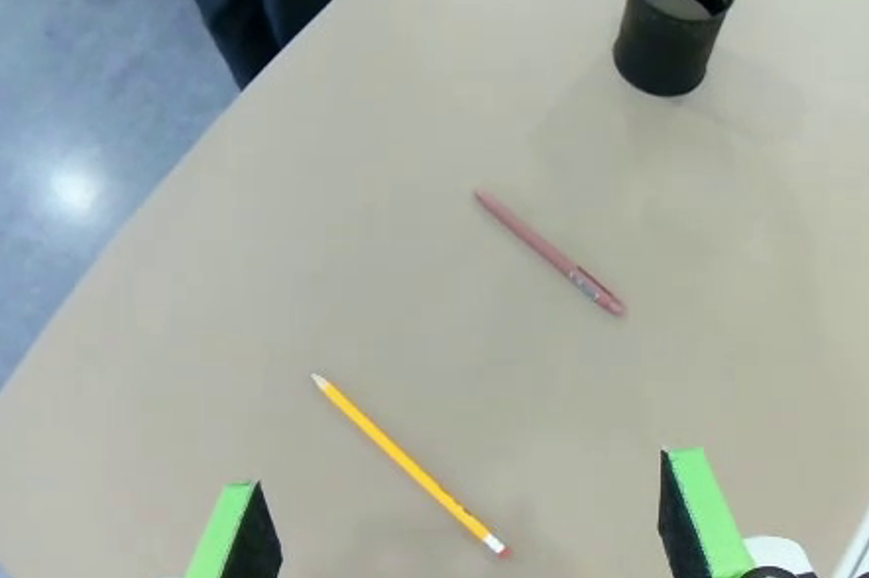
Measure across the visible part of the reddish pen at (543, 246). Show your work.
Physical span ≈ 14.2 cm
Edges: (479, 191), (622, 314)
Span in the image = sqrt((622 - 479)^2 + (314 - 191)^2) = 189 px
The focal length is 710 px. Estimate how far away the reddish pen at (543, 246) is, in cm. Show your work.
Depth = focal length * physical span / span in the image = 710 * 14.2 / 189 = 53.3 cm
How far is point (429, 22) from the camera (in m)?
0.598
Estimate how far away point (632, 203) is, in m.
0.532
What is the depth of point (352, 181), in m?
0.549
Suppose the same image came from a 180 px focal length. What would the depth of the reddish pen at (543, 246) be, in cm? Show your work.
Depth = focal length * physical span / span in the image = 180 * 14.2 / 189 = 13.5 cm
